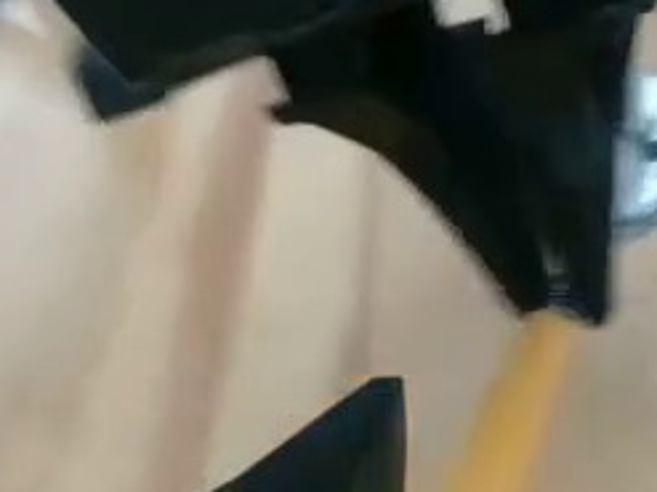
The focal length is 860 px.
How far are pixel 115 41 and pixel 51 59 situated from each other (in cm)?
35.1

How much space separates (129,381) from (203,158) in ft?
0.374

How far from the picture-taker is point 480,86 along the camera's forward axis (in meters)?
0.172

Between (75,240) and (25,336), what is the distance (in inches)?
1.85

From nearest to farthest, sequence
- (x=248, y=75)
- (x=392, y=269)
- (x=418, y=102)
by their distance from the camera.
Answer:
1. (x=418, y=102)
2. (x=392, y=269)
3. (x=248, y=75)

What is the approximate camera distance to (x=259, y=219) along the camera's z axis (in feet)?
1.107

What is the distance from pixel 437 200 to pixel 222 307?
0.135m

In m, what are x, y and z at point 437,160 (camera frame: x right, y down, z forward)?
(0.024, -0.018, 0.185)

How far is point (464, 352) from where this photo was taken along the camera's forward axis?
0.269m

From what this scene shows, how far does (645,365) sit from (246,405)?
0.124 metres

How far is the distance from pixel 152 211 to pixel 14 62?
167mm

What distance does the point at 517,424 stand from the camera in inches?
9.64

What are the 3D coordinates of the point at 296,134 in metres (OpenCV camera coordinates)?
(-0.012, -0.047, 0.372)

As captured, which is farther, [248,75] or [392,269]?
[248,75]

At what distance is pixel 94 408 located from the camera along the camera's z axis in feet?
0.954

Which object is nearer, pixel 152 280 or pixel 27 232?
pixel 152 280

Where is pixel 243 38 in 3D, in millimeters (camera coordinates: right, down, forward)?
(-12, -31, 132)

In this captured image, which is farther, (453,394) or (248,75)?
(248,75)

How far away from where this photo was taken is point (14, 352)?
0.318 m

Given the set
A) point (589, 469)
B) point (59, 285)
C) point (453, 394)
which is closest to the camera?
point (589, 469)

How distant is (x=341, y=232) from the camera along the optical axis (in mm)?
322

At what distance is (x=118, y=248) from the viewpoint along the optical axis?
34.5 cm

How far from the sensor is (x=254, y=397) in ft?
0.909
